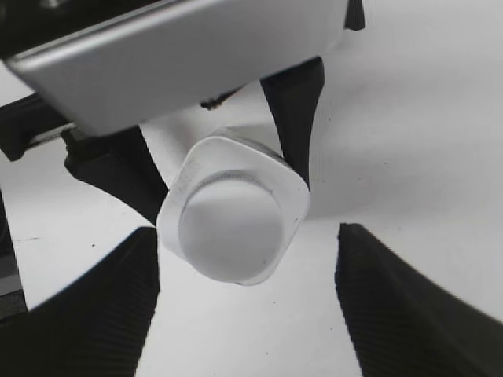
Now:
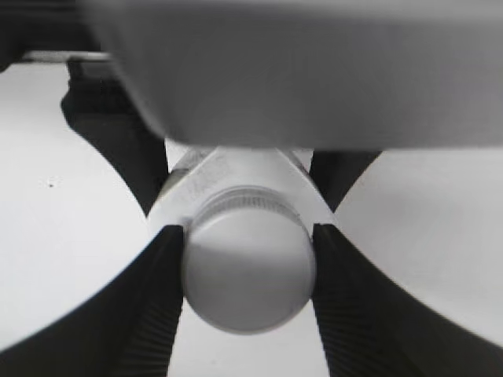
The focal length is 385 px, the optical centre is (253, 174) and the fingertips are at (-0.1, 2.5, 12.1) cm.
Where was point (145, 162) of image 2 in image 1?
[143, 187]
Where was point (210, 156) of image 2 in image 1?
[184, 164]
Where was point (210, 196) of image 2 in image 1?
[190, 190]
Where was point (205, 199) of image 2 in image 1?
[187, 193]
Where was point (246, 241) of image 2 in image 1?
[220, 200]
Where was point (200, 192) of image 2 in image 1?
[184, 191]
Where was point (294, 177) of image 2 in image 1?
[251, 155]
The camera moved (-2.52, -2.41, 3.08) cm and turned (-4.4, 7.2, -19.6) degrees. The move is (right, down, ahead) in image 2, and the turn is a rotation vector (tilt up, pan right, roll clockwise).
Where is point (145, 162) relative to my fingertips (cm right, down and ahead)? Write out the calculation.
Same point in image 1: (143, 187)
Lens distortion: small
Corrected for the turn = (143, 187) rotated by (4.4, -7.2, 19.6) degrees = (96, 110)
Parallax in y = 110 - 162 = -52 px
Pixels from centre = 110 - 174 = -64 px
Depth = (focal length · move down - pixels from centre · move ahead) / parallax = (385 · (-2.41) - (-64) · 3.08) / (-52) = (-927.85 - (-197.12)) / (-52) = -730.73 / (-52) = 14.1 cm
Right of the camera = (x - centre x) · depth / focal length = (145 - 253) · 14.1 / 385 = -4.0 cm
Down from the camera = (y - centre y) · depth / focal length = (162 - 174) · 14.1 / 385 = -0.4 cm
From the fingertips = (right, down, depth) - fingertips = (-4.0, -0.4, 14.1) - (-0.1, 2.5, 12.1) = (-3.9, -2.9, 2.0) cm
Is that point where the fingertips would close? no
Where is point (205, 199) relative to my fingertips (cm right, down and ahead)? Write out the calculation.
Same point in image 1: (187, 193)
Lens distortion: small
Corrected for the turn = (187, 193) rotated by (4.4, -7.2, 19.6) degrees = (139, 132)
Parallax in y = 132 - 199 = -67 px
Pixels from centre = 132 - 174 = -42 px
Depth = (focal length · move down - pixels from centre · move ahead) / parallax = (385 · (-2.41) - (-42) · 3.08) / (-67) = (-927.85 - (-129.36)) / (-67) = -798.49 / (-67) = 11.9 cm
Right of the camera = (x - centre x) · depth / focal length = (205 - 253) · 11.9 / 385 = -1.5 cm
Down from the camera = (y - centre y) · depth / focal length = (199 - 174) · 11.9 / 385 = 0.8 cm
From the fingertips = (right, down, depth) - fingertips = (-1.5, 0.8, 11.9) - (-0.1, 2.5, 12.1) = (-1.4, -1.7, -0.2) cm
Is that point where the fingertips would close? maybe
